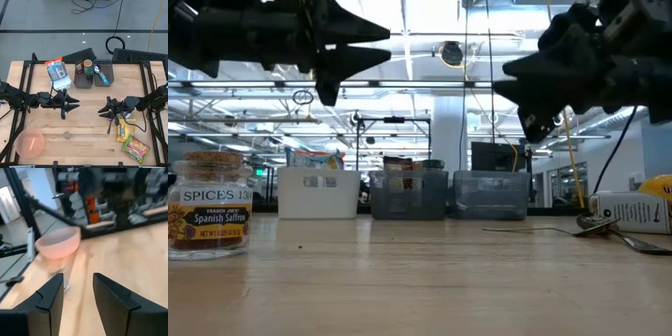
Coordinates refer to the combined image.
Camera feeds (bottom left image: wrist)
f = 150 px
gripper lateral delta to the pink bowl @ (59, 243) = left by 2.6 cm
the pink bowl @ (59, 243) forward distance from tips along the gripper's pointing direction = 37.5 cm
